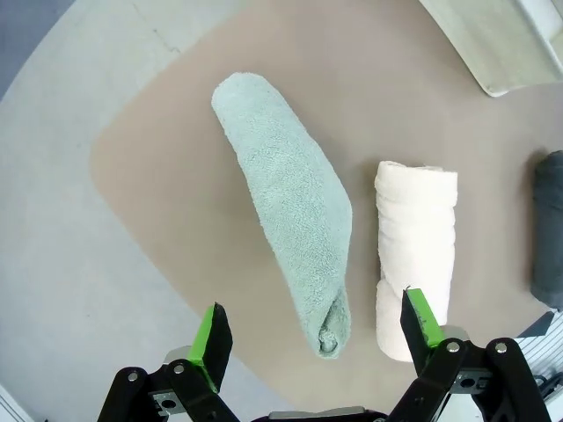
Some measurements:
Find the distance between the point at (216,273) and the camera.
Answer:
roughly 0.381 meters
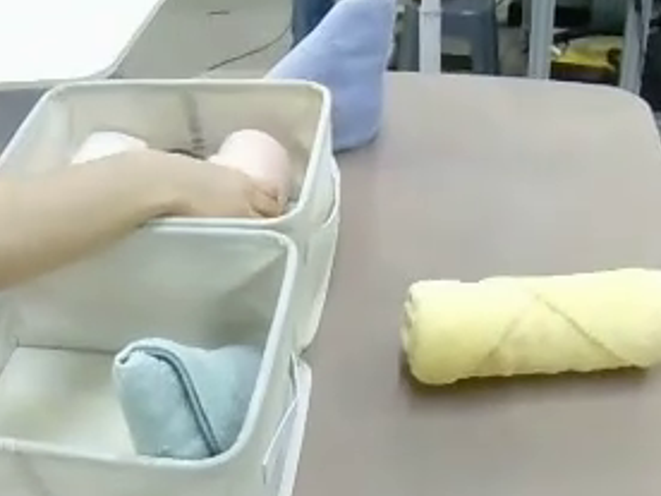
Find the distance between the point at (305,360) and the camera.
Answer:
roughly 0.717 meters
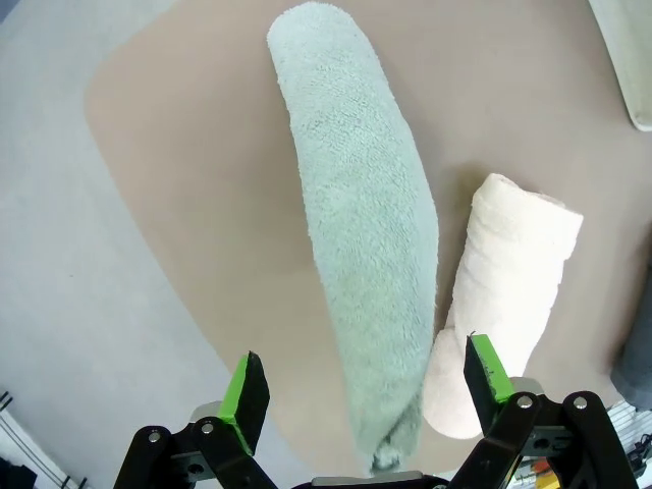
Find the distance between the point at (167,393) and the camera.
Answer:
roughly 0.408 meters
